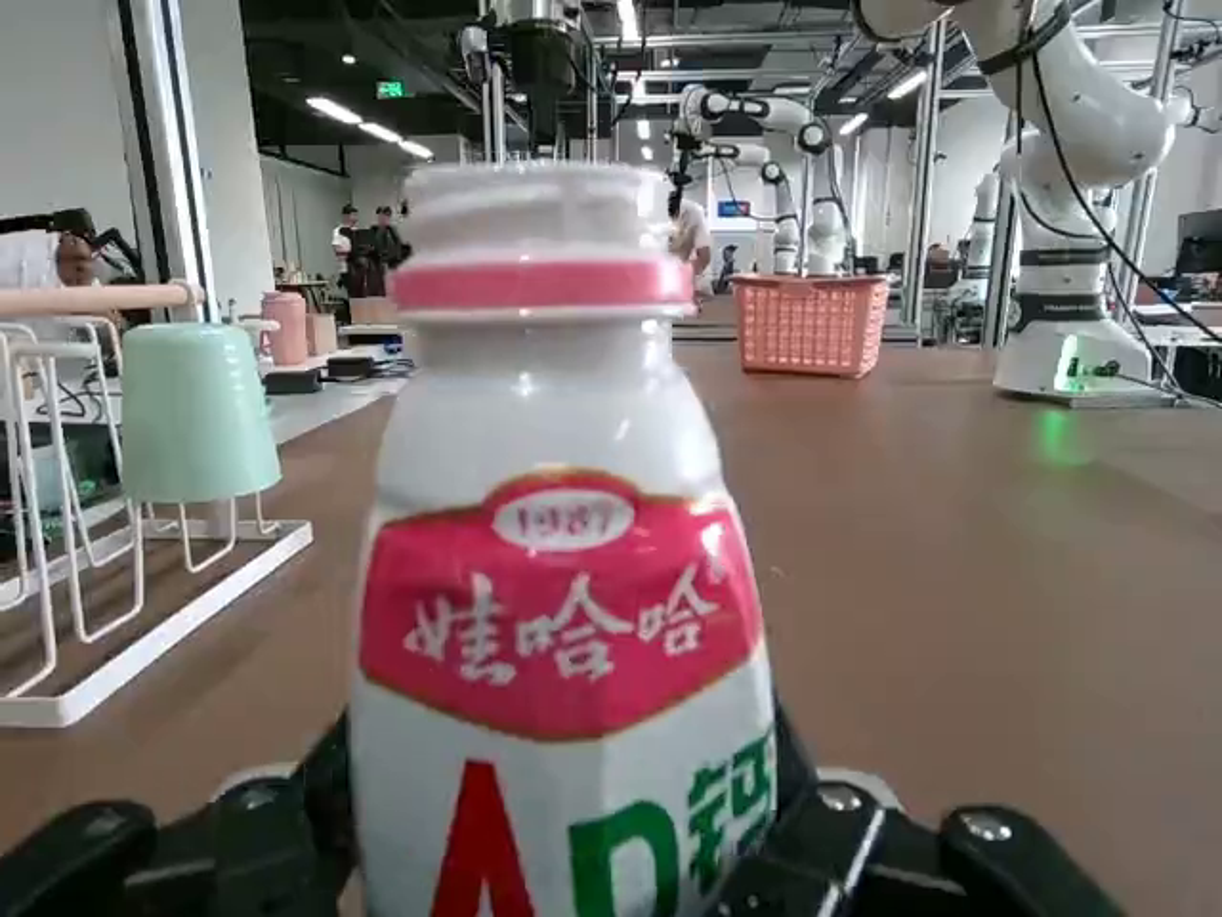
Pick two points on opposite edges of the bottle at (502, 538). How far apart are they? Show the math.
True span ≈ 4.6 cm
Opposite edges: (367, 538), (745, 538)
Apparent span = 745 - 367 = 378 px
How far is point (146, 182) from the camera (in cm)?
59.5
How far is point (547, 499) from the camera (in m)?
0.079
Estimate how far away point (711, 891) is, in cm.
8.8
